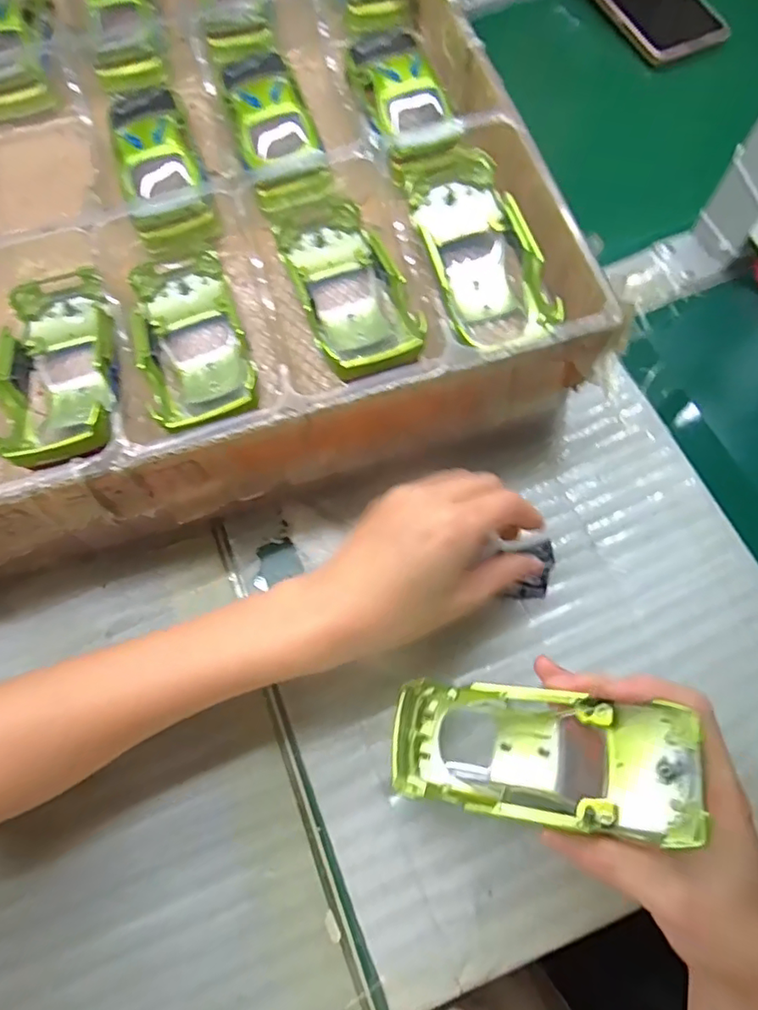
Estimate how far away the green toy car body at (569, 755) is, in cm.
25.0
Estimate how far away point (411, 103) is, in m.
0.33
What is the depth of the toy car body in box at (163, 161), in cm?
34.3
